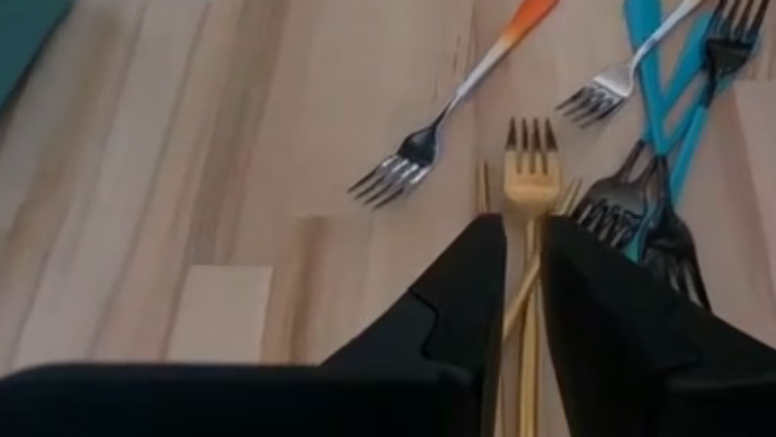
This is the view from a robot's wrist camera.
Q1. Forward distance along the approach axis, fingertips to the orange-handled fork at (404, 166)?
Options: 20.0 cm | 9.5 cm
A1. 20.0 cm

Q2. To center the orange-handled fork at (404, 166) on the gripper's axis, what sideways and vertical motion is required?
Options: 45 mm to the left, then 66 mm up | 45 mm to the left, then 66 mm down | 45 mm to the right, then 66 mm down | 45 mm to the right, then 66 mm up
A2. 45 mm to the left, then 66 mm down

